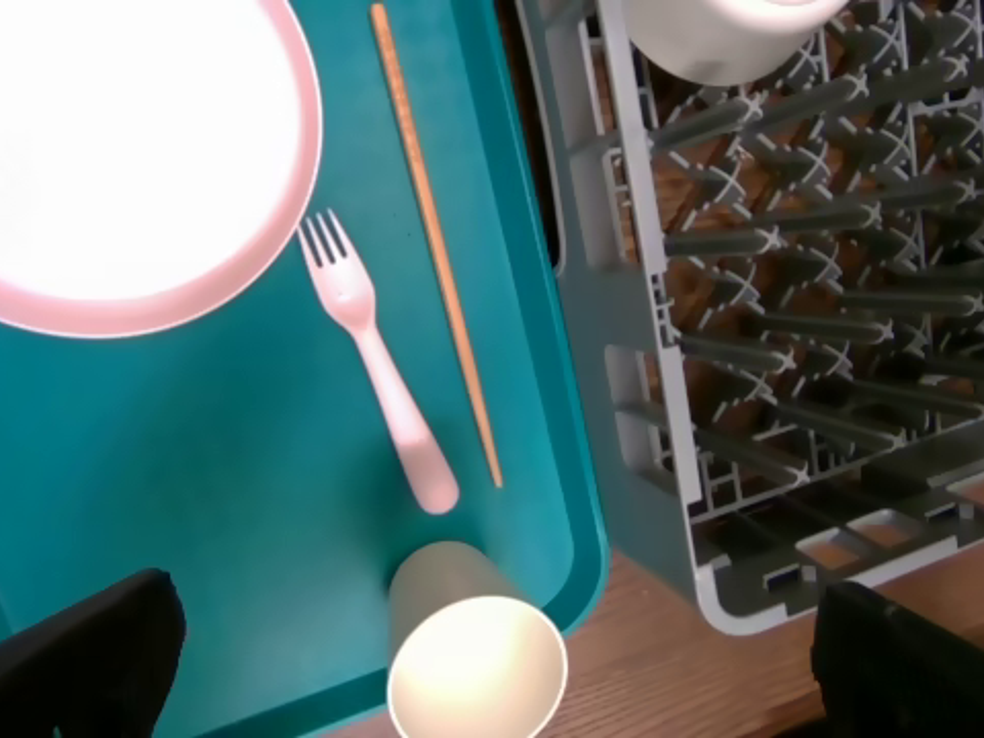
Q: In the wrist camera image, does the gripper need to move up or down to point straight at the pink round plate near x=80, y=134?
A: up
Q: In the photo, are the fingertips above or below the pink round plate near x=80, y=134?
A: below
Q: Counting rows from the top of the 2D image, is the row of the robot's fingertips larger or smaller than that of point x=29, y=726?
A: smaller
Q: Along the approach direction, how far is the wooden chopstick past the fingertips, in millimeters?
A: 230
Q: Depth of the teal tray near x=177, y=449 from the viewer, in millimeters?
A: 309
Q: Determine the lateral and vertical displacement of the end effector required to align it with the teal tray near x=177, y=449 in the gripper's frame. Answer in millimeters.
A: 150 to the left, 97 down
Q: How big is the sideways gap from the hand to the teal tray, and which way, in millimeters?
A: 150 to the left
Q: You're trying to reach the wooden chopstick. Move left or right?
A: left
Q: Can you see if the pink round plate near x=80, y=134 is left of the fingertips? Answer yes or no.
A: yes
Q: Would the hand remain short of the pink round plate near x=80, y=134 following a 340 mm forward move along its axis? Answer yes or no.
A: no
